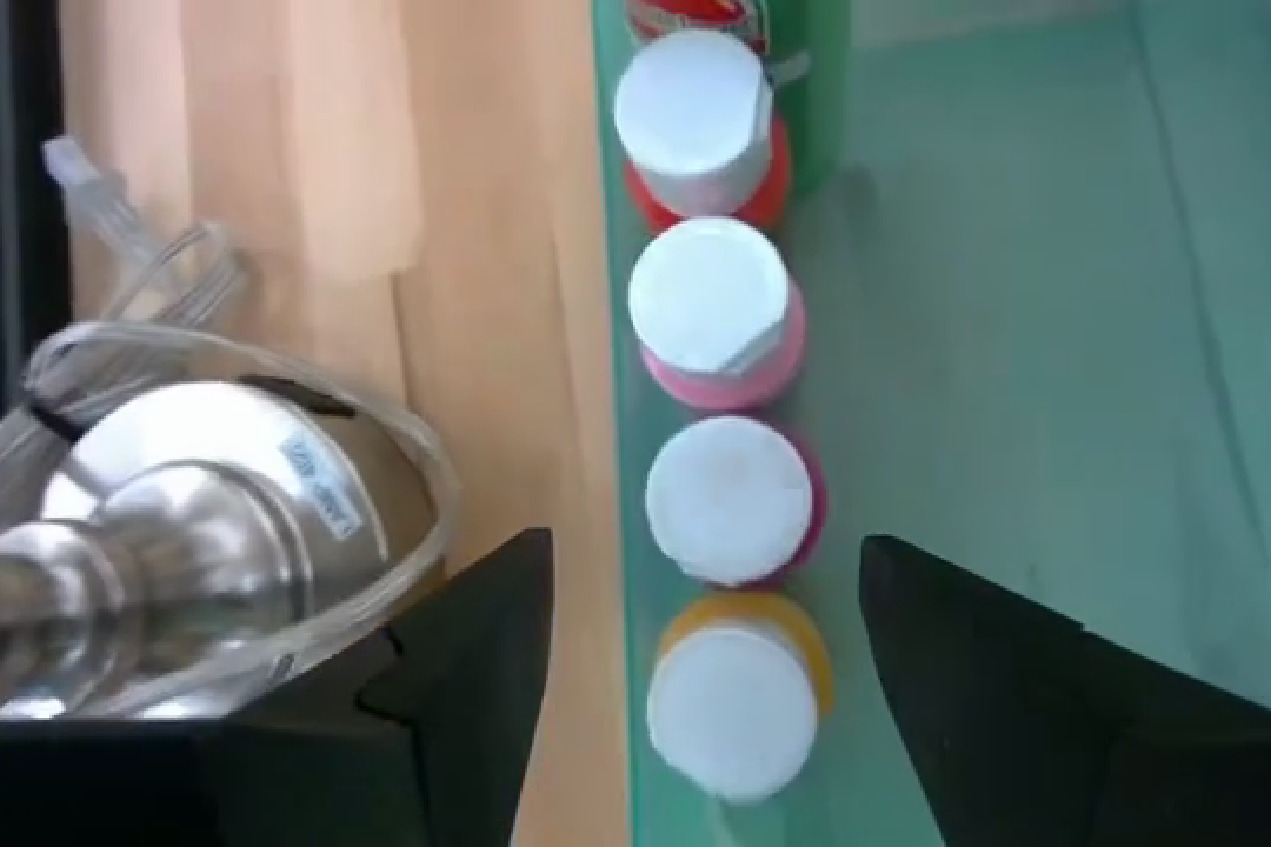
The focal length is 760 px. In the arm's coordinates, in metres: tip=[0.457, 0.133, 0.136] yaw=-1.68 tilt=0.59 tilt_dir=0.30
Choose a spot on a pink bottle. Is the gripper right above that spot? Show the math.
Pink bottle: pixel (714, 295)
Where the gripper would land: (724, 564)
Offset right in the picture ≈ 0.000 m
Offset up in the picture ≈ 0.043 m
Picture right, in the arm's axes = (cos(yaw), sin(yaw)) = (cos(-1.68), sin(-1.68)) = (-0.109, -0.994)
Picture up, in the arm's axes = (-sin(yaw), cos(yaw)) = (0.994, -0.109)
Move = offset right × picture right + offset up × picture up = 0.000 × (-0.109, -0.994) + 0.043 × (0.994, -0.109) = (0.043, -0.005) m
Target = tip + move = (0.457, 0.133) + (0.043, -0.005) = (0.500, 0.128) m
Length of the move = √(0.043² + (-0.005)²) = 0.043 m
Lined up (within 0.02 m)? 0.043 ≥ 0.02, so no
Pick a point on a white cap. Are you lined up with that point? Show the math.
White cap: pixel (693, 102)
Where the gripper would land: (724, 564)
Offset right in the picture ≈ -0.001 m
Offset up in the picture ≈ 0.076 m
Picture right, in the arm's axes = (cos(yaw), sin(yaw)) = (cos(-1.68), sin(-1.68)) = (-0.109, -0.994)
Picture up, in the arm's axes = (-sin(yaw), cos(yaw)) = (0.994, -0.109)
Move = offset right × picture right + offset up × picture up = -0.001 × (-0.109, -0.994) + 0.076 × (0.994, -0.109) = (0.076, -0.007) m
Target = tip + move = (0.457, 0.133) + (0.076, -0.007) = (0.533, 0.126) m
Length of the move = √(0.076² + (-0.007)²) = 0.076 m
Lined up (within 0.02 m)? 0.076 ≥ 0.02, so no
